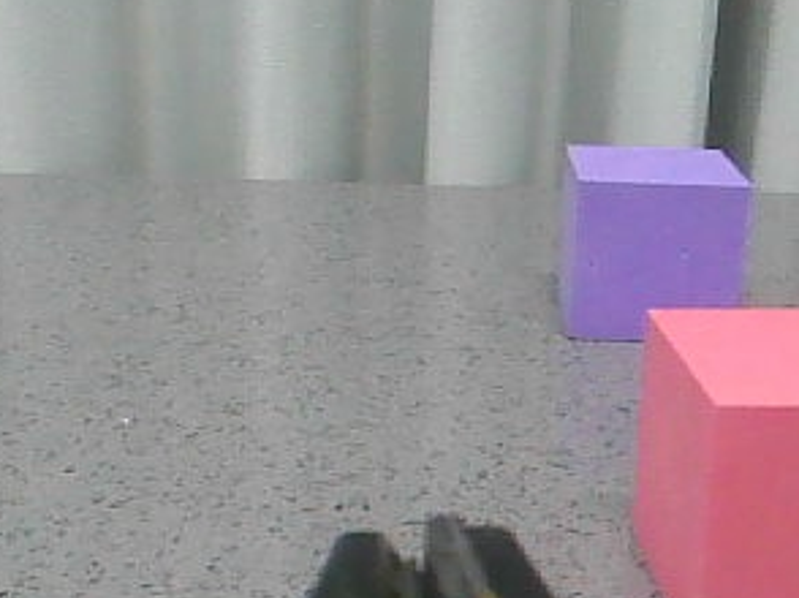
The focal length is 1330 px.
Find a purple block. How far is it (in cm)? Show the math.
Location: (653, 218)
Edge pixels: (563, 243), (746, 243)
Size in pixels = 746 − 563 = 183 px
Physical size ≈ 6.4 cm
Distance = focal length × physical size / size in pixels = 1330 × 6.4 / 183 = 46.5 cm
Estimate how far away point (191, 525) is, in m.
0.346
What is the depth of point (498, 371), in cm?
45.3
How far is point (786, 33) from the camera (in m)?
0.696
